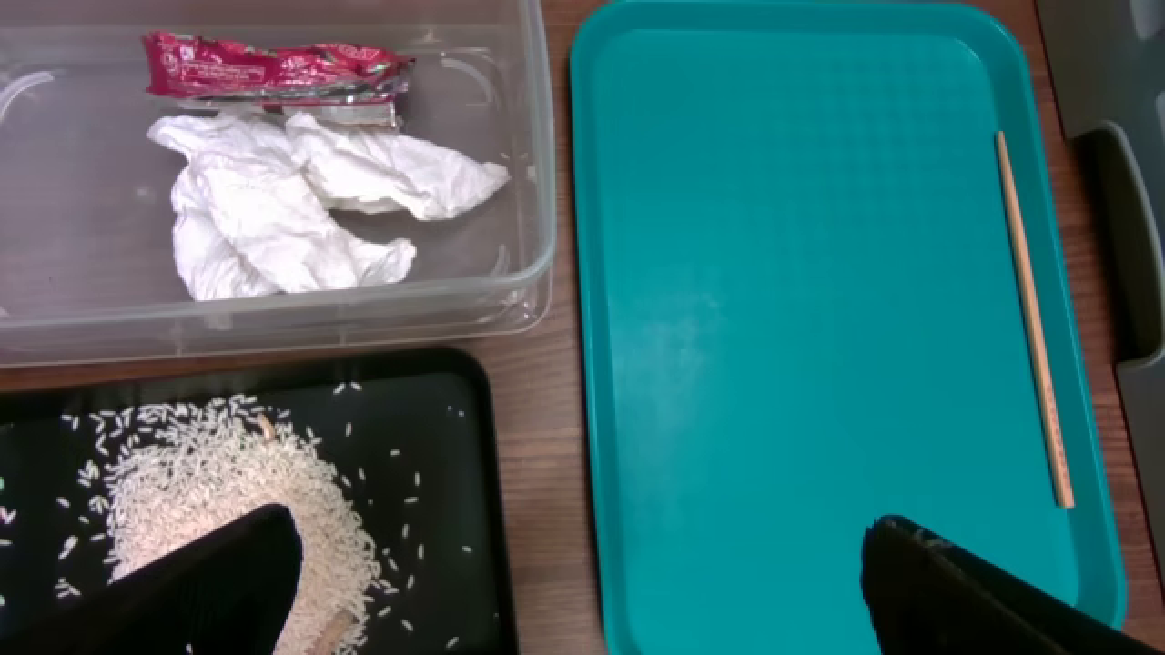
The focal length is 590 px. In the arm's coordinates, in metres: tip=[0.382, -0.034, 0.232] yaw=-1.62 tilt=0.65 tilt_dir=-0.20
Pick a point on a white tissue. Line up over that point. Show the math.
White tissue: at (377, 171)
Where the gripper would land: (533, 467)
Gap right in the picture ~ -0.083 m
Gap up in the picture ~ 0.147 m
Picture right, in the arm's axes = (cos(yaw), sin(yaw)) = (cos(-1.62), sin(-1.62)) = (-0.049, -0.999)
Picture up, in the arm's axes = (-sin(yaw), cos(yaw)) = (0.999, -0.049)
Move = gap right * picture right + gap up * picture up = -0.083 * (-0.049, -0.999) + 0.147 * (0.999, -0.049) = (0.151, 0.076) m
Target = tip + move = (0.382, -0.034) + (0.151, 0.076) = (0.533, 0.042) m
Length of the move = sqrt(0.151**2 + 0.076**2) = 0.169 m
Lined up before moving (within 0.02 m)? 0.169 >= 0.02, so no
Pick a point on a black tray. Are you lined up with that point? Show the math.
Black tray: at (419, 412)
Where the gripper would land: (533, 467)
Gap right in the picture ~ -0.063 m
Gap up in the picture ~ 0.029 m
Picture right, in the arm's axes = (cos(yaw), sin(yaw)) = (cos(-1.62), sin(-1.62)) = (-0.049, -0.999)
Picture up, in the arm's axes = (-sin(yaw), cos(yaw)) = (0.999, -0.049)
Move = gap right * picture right + gap up * picture up = -0.063 * (-0.049, -0.999) + 0.029 * (0.999, -0.049) = (0.032, 0.062) m
Target = tip + move = (0.382, -0.034) + (0.032, 0.062) = (0.414, 0.028) m
Length of the move = sqrt(0.032**2 + 0.062**2) = 0.070 m
Lined up (within 0.02 m)? 0.070 >= 0.02, so no
